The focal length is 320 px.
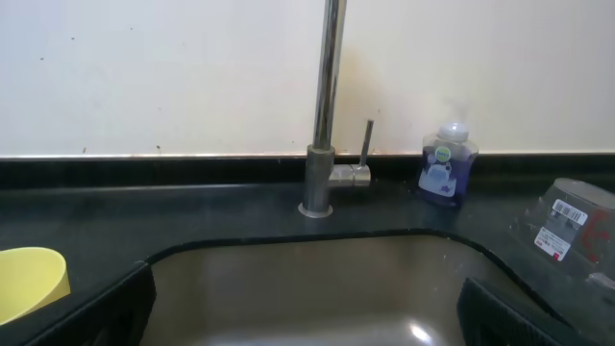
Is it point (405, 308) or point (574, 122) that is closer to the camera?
point (405, 308)

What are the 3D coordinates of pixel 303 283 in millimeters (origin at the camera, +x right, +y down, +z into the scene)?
(-4, 138, 406)

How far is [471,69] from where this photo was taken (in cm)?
52.2

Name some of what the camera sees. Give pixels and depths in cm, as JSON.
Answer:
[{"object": "blue soap bottle", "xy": [447, 164], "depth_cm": 47.6}]

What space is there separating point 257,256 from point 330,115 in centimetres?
19.8

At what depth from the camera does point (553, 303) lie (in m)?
0.320

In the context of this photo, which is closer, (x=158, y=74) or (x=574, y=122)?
(x=158, y=74)

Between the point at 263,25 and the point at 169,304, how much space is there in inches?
14.65

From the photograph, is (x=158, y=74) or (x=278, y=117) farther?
(x=278, y=117)

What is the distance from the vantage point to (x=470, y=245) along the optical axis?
1.359ft

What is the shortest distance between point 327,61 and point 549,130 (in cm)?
50.4

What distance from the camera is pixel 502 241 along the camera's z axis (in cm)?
41.4

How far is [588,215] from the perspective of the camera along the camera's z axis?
1.123 ft

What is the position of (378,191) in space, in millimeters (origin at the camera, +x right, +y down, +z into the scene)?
(118, 26, 517)

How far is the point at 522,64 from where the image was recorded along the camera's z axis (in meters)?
0.537

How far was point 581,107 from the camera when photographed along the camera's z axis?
597 mm

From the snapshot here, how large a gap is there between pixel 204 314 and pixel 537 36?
26.16 inches

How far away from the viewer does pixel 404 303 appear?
43.9 cm
